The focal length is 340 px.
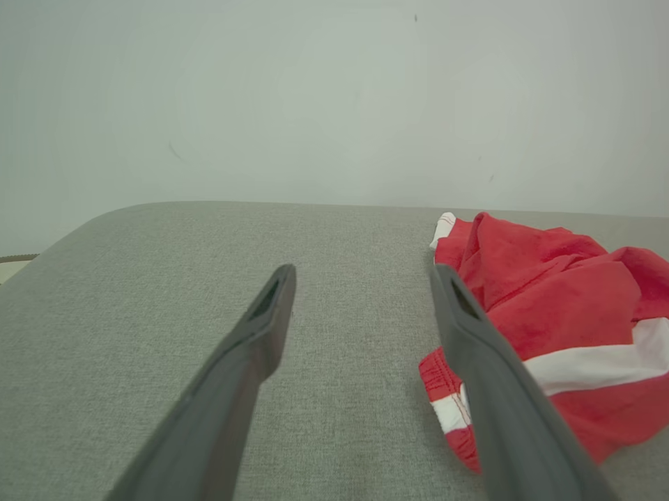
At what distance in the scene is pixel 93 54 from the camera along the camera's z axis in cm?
50.9

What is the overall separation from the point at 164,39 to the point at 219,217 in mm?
310

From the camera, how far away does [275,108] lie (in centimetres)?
54.6

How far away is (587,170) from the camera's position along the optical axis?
23.24 inches

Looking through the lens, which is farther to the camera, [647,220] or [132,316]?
[647,220]

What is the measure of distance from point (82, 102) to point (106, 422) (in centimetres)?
55.0

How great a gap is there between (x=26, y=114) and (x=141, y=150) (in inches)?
7.31

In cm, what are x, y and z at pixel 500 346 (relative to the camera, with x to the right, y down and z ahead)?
(3.5, 2.1, 7.1)

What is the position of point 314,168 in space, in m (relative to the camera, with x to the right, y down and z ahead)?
(-0.035, -0.143, 0.592)

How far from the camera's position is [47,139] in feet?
1.869

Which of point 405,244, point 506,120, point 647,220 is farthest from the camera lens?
point 506,120

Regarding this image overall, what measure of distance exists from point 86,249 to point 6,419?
0.203 metres

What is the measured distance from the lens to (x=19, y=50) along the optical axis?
50.5cm

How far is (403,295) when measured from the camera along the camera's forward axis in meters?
0.279

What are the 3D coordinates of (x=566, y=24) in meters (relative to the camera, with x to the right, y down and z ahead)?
(0.357, -0.350, 0.480)

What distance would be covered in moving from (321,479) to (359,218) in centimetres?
28.4

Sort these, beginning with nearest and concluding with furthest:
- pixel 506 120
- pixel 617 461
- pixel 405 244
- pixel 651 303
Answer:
pixel 617 461
pixel 651 303
pixel 405 244
pixel 506 120

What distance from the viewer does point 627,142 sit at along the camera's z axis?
56.4 cm

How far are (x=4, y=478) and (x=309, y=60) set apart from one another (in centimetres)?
54.4

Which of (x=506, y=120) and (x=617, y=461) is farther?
(x=506, y=120)

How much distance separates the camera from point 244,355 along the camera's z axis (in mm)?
75

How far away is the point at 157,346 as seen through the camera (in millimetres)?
240

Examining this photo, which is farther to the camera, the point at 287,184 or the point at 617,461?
the point at 287,184
